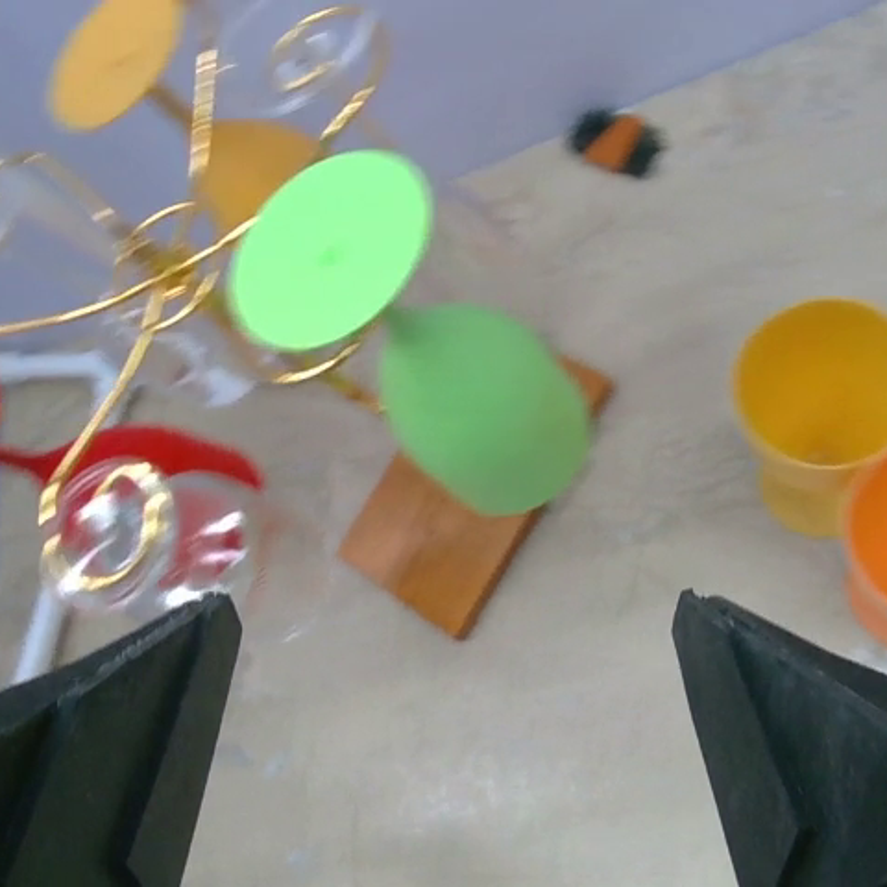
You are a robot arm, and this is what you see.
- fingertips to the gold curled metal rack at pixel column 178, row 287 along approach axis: 19.4 centimeters
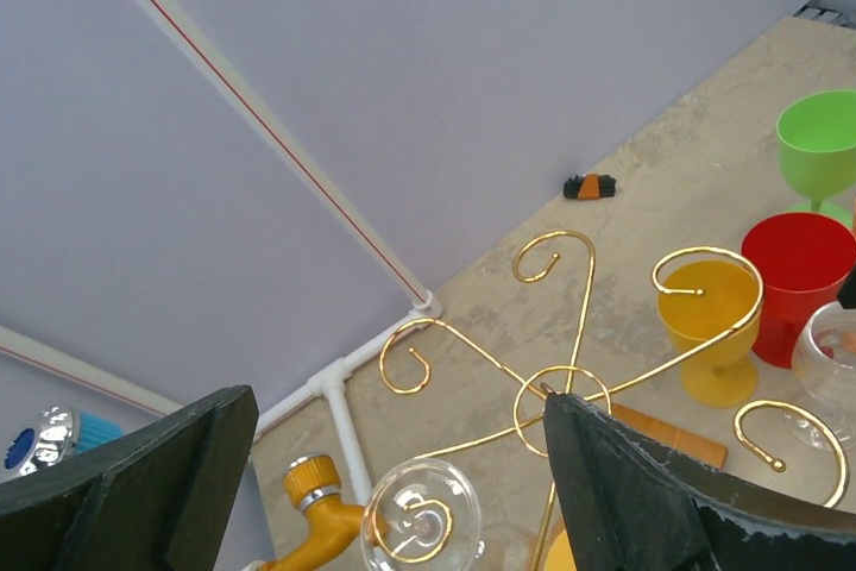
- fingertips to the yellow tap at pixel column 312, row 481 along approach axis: 5.8 centimeters
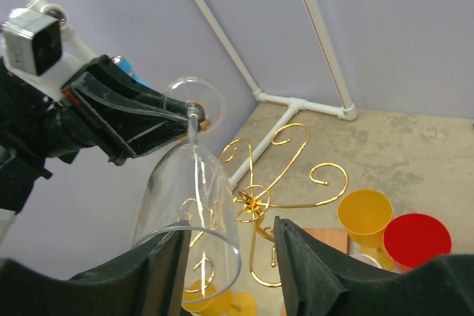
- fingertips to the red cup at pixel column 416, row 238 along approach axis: 11.7 centimeters
